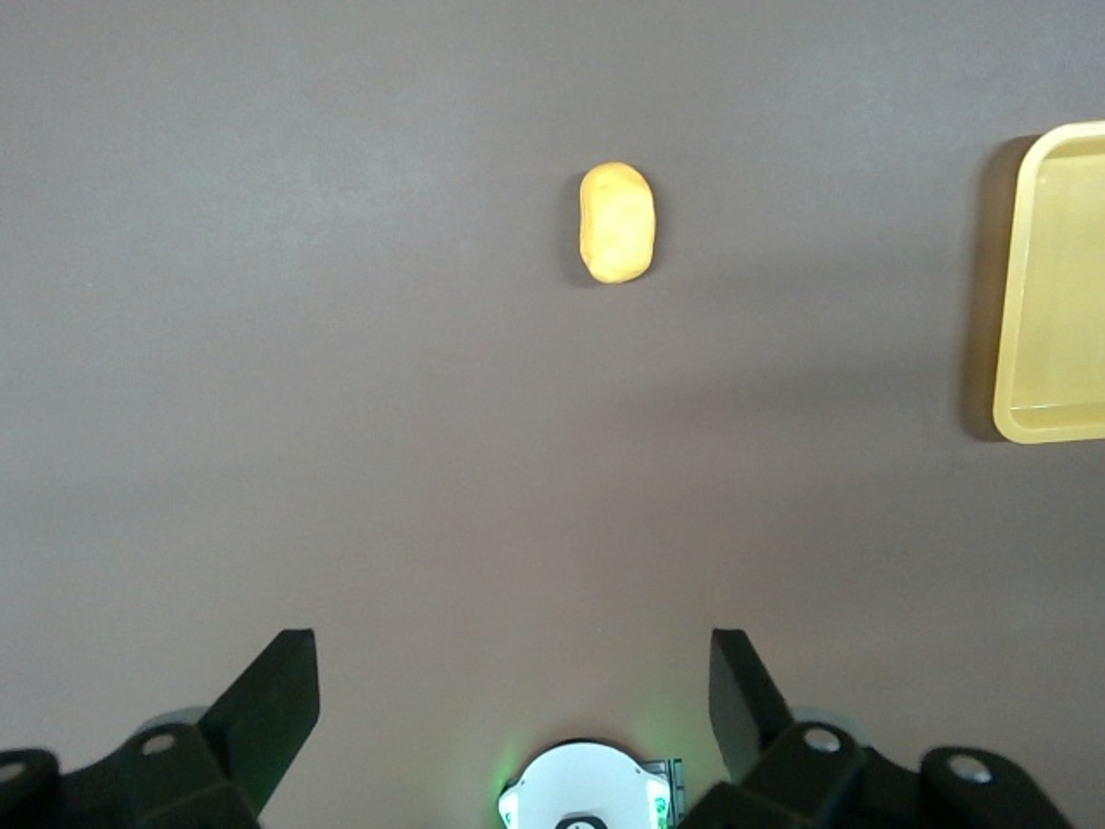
the potato at (615,197), width Answer: ~0.058 metres
Length of the potato at (615,197)? Answer: ~0.090 metres
